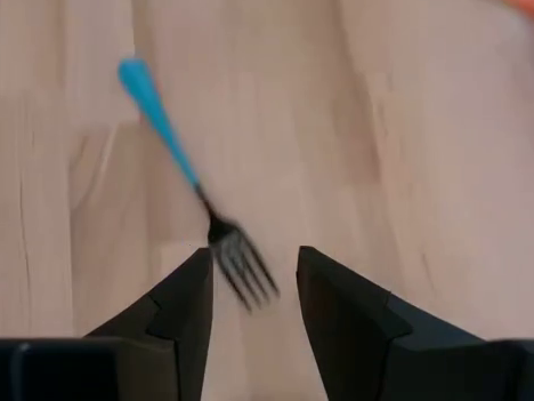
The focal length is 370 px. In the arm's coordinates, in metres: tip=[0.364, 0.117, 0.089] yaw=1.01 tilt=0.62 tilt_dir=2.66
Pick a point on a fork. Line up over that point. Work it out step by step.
Fork: at (235, 254)
Going straight down, the gripper lands at: (254, 277)
Offset right in the picture ~ -0.010 m
Offset up in the picture ~ 0.012 m
Picture right, in the arm's axes = (cos(yaw), sin(yaw)) = (cos(1.01), sin(1.01)) = (0.532, 0.847)
Picture up, in the arm's axes = (-sin(yaw), cos(yaw)) = (-0.847, 0.532)
Move = offset right * picture right + offset up * picture up = -0.010 * (0.532, 0.847) + 0.012 * (-0.847, 0.532) = (-0.015, -0.002) m
Target = tip + move = (0.364, 0.117) + (-0.015, -0.002) = (0.349, 0.115) m
Length of the move = sqrt((-0.015)**2 + (-0.002)**2) = 0.015 m
Lined up before the move (within 0.02 m)? 0.015 < 0.02, so yes
